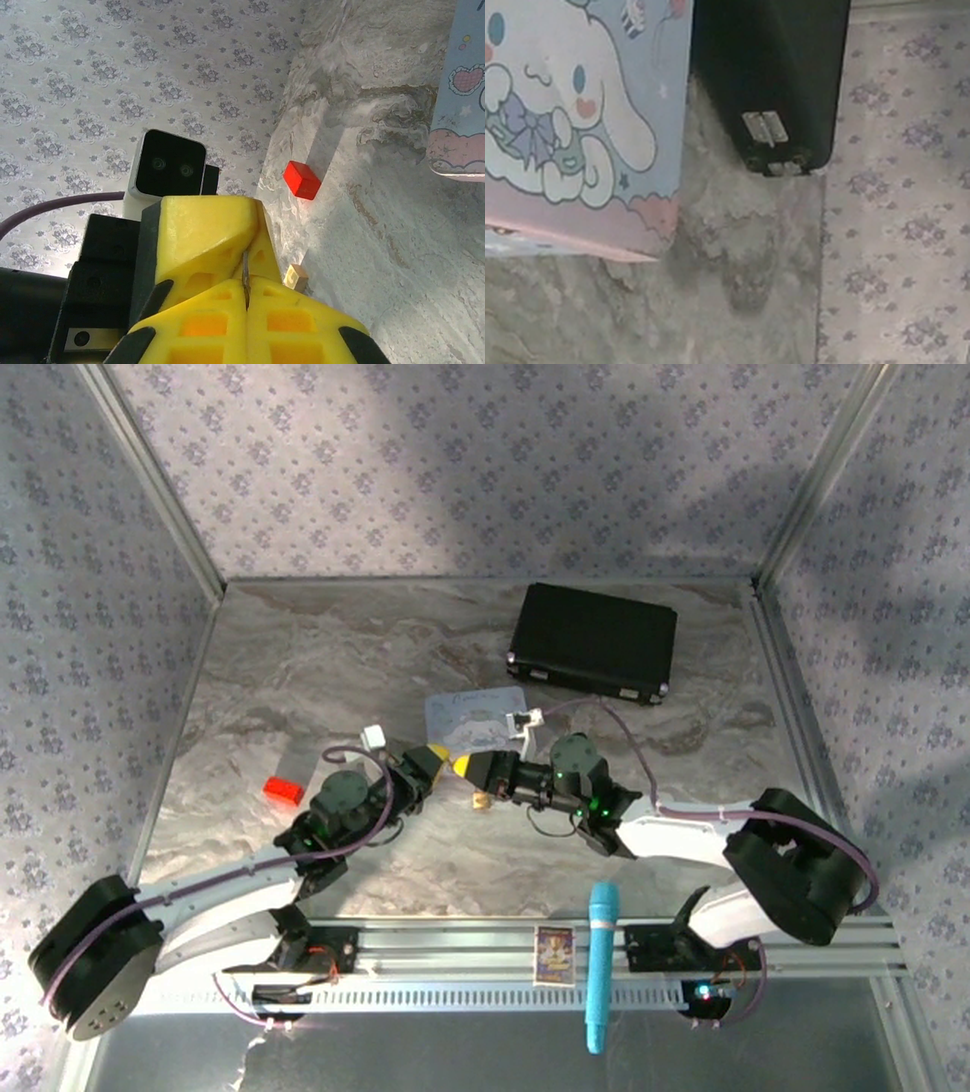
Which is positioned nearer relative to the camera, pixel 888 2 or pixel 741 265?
pixel 741 265

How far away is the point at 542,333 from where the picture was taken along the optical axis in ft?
1.043

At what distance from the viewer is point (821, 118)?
49.6cm

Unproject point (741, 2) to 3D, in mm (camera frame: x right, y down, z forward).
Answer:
(8, -97, 393)

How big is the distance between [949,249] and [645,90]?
59.9cm

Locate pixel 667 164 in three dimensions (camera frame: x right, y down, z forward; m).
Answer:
(-0.020, -0.006, 0.263)

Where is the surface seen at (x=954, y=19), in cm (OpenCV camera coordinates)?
(28.2, -20.3, 86.4)

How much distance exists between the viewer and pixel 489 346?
11.38 inches

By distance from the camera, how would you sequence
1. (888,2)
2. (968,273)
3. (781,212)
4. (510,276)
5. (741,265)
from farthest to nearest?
1. (888,2)
2. (968,273)
3. (781,212)
4. (741,265)
5. (510,276)

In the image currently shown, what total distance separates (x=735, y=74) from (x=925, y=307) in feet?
1.407

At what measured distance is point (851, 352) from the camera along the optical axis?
776 mm

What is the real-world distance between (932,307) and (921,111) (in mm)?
236

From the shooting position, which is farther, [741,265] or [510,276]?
[741,265]

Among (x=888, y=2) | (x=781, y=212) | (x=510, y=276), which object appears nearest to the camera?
(x=510, y=276)

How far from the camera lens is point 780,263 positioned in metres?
0.609

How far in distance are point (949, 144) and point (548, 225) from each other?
68.8 centimetres

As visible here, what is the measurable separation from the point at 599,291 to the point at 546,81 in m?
0.177

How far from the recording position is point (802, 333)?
2.155 feet

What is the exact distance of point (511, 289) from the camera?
0.302 metres

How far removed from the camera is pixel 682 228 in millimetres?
444

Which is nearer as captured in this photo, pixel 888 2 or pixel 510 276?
pixel 510 276

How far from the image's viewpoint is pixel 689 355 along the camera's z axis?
0.445 metres

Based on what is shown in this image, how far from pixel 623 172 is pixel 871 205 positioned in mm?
622
